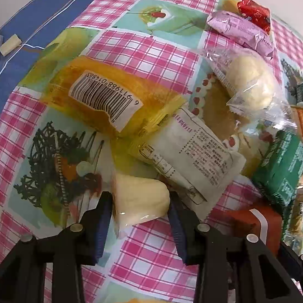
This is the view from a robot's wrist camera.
Looking through the camera, the yellow packet seen at (111, 99) is about 0.12 m away.
How much farther the point at (23, 214) is than the point at (99, 218) from the camera: 0.03 m.
When the point at (254, 235) and the point at (171, 275) are compared by camera distance, the farther is the point at (171, 275).
The distance from the camera to the pale yellow jelly cup seen at (141, 200) is 0.10 m.
